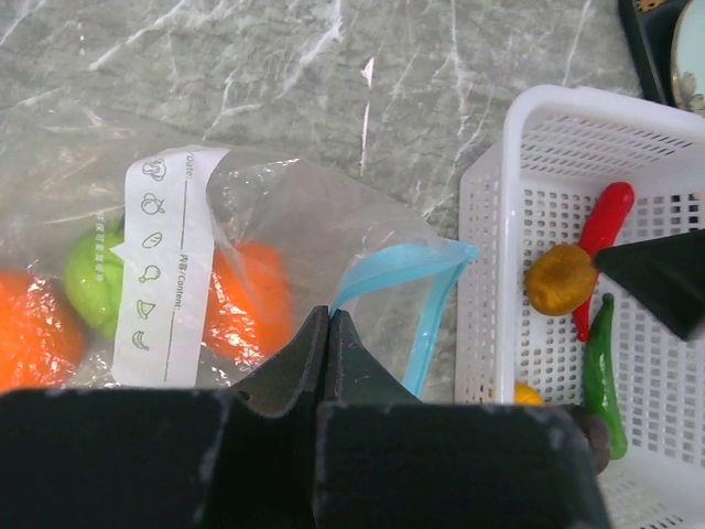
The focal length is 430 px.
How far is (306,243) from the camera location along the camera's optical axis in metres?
0.328

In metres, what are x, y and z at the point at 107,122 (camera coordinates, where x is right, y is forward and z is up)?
(-0.158, 0.276, 0.093)

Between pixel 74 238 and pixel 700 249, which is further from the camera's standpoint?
pixel 74 238

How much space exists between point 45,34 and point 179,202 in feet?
0.476

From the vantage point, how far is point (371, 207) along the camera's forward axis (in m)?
0.347

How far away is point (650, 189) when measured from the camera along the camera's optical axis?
16.26 inches

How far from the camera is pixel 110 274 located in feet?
0.751

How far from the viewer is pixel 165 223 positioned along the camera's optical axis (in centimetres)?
23.2

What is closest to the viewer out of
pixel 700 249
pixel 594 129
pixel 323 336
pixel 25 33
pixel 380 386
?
pixel 380 386

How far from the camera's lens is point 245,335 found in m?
0.267

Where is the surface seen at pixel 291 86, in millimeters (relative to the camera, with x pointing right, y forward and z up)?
(-45, 323, 136)

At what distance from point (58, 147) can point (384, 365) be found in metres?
0.276

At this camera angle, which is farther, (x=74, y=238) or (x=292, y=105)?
(x=292, y=105)

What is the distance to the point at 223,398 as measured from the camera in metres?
0.036

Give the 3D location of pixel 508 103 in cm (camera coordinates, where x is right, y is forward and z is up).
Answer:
(14.8, 40.2, 15.4)

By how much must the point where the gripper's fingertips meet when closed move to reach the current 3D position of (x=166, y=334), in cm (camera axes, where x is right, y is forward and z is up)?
(-9.2, 8.0, -1.8)

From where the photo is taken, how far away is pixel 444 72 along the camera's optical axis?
0.374 metres

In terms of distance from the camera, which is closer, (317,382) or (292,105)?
(317,382)

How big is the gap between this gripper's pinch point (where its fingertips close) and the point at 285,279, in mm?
173

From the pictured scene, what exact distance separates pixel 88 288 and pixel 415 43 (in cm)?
31.1

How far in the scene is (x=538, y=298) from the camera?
14.79 inches

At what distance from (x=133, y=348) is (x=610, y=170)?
1.380 feet

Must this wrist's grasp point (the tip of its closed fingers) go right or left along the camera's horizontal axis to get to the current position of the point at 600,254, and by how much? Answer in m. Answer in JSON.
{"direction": "right", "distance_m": 0.174}

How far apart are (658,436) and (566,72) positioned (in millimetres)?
369

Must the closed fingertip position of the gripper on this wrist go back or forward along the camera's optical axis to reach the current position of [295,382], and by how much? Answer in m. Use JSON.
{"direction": "back", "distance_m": 0.066}

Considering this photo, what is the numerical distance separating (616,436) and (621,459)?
0.041 m

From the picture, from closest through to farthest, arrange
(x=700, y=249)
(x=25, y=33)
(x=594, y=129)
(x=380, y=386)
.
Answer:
(x=380, y=386) → (x=700, y=249) → (x=25, y=33) → (x=594, y=129)
